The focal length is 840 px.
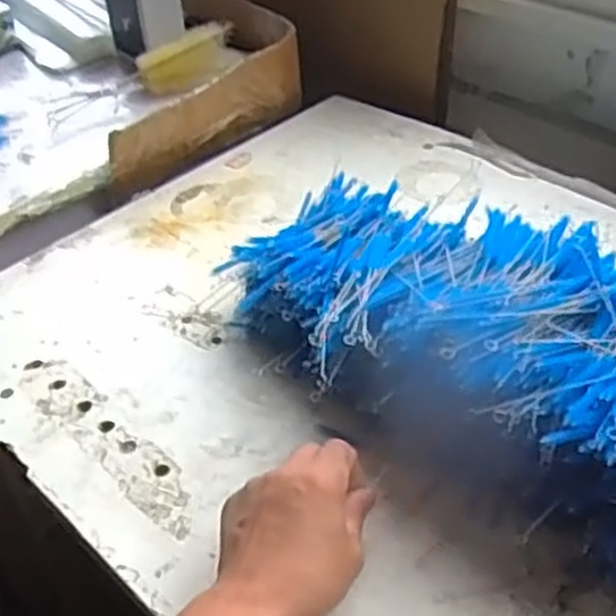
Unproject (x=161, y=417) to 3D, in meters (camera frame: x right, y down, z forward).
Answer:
(-0.117, 0.088, 0.668)

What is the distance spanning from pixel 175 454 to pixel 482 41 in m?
0.670

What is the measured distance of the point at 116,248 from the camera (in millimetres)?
864

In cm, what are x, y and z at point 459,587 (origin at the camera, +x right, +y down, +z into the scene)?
(9.6, 17.8, 53.6)

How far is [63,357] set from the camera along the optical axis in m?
0.736

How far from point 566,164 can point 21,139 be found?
26.18 inches

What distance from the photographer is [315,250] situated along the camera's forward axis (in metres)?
0.687

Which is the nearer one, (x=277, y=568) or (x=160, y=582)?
(x=277, y=568)

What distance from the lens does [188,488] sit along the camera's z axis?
612 mm

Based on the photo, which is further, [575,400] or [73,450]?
[73,450]

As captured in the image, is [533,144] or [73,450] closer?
[73,450]

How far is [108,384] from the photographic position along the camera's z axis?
70.1 centimetres

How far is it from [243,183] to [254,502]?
526mm

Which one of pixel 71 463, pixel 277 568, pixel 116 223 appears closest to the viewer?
pixel 277 568

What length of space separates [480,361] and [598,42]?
576 mm

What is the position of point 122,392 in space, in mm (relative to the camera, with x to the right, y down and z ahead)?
(-155, 71, 691)

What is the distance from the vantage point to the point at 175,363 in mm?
718

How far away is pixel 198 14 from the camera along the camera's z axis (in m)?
1.083

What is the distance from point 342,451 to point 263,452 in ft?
0.402

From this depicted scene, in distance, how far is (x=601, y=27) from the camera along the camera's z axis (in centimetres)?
92.9

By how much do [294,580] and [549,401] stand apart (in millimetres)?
182

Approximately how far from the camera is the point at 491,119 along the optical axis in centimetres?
110.1

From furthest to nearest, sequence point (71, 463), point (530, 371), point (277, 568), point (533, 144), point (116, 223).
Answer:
1. point (533, 144)
2. point (116, 223)
3. point (71, 463)
4. point (530, 371)
5. point (277, 568)
